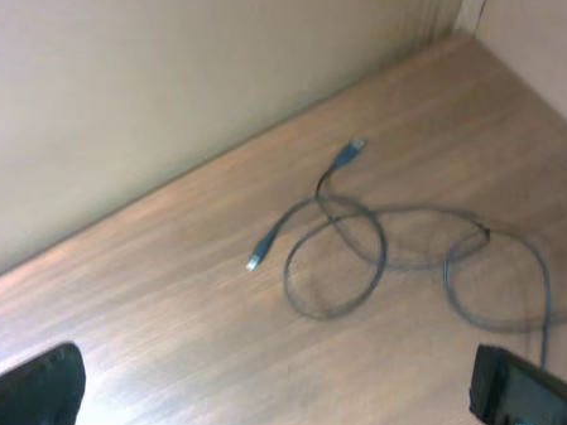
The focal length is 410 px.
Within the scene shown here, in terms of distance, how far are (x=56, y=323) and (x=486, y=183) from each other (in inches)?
19.40

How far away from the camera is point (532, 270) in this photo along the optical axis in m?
0.40

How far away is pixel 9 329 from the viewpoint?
0.45 m

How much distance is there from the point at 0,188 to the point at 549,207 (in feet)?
1.84

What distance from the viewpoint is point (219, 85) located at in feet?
1.44

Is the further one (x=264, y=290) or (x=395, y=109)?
(x=395, y=109)

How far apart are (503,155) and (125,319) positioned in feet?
1.47

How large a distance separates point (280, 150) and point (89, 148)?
211 mm

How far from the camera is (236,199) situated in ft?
1.56

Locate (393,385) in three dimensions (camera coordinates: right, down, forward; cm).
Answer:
(10.1, 15.8, 37.2)

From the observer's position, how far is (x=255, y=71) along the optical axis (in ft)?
1.47

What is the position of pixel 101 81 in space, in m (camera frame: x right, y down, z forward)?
(-0.165, -0.119, 0.370)

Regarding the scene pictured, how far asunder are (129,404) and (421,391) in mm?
278

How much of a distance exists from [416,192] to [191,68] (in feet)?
0.88

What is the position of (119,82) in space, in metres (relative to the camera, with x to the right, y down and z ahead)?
(-0.153, -0.121, 0.380)

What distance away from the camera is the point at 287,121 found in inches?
20.23

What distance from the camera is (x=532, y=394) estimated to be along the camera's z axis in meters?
0.07

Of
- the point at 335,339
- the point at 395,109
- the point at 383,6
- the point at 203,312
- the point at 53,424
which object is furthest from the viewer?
the point at 395,109

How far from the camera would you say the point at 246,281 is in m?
0.43

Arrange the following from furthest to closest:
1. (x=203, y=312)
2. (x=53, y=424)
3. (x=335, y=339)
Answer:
(x=203, y=312) → (x=335, y=339) → (x=53, y=424)

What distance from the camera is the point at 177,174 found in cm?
51.8

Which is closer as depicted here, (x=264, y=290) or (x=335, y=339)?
(x=335, y=339)

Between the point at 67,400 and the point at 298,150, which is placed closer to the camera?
the point at 67,400
